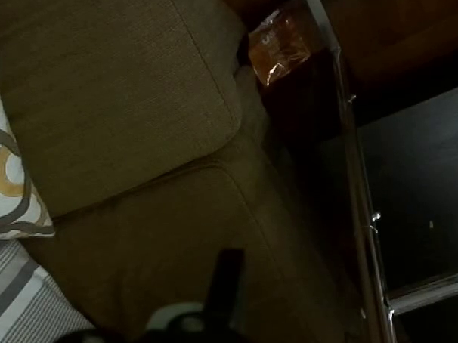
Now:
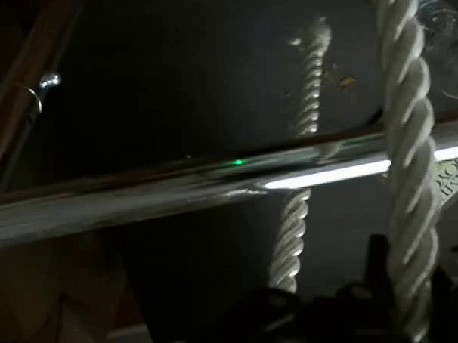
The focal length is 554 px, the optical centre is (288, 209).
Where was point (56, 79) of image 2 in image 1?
[378, 216]
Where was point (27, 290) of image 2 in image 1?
[326, 331]
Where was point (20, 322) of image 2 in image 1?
out of view
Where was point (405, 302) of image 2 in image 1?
moved
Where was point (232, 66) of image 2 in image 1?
[453, 154]
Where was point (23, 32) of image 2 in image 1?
[287, 148]
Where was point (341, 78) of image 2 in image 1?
out of view
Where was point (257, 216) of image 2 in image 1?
out of view
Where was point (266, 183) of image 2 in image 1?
out of view
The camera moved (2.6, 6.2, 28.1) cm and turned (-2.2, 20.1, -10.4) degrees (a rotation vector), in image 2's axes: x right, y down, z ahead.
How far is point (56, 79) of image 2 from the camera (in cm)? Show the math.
Match in image 1: (378, 216)
Lens distortion: small
With the camera's turn undone = (378, 216) rotated by (2.2, -20.1, 10.4) degrees = (182, 193)
Disparity in x = 182 - 56 = 126 px
Pixels from centre = 182 - 288 = -106 px
Depth = (focal length × move right - pixels from centre × move ahead) / disparity = (554 × 2.6 - (-106) × 28.1) / 126 = (1440.4 - (-2978.6)) / 126 = 4419 / 126 = 35.1 cm
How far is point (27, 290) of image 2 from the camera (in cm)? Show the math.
Match in image 1: (326, 331)
Lens distortion: small
With the camera's turn undone = (326, 331) rotated by (2.2, -20.1, 10.4) degrees = (107, 301)
Disparity in x = 107 - 27 = 80 px
Pixels from centre = 107 - 288 = -181 px
Depth = (focal length × move right - pixels from centre × move ahead) / disparity = (554 × 2.6 - (-181) × 28.1) / 80 = (1440.4 - (-5086.1)) / 80 = 6526.5 / 80 = 81.6 cm
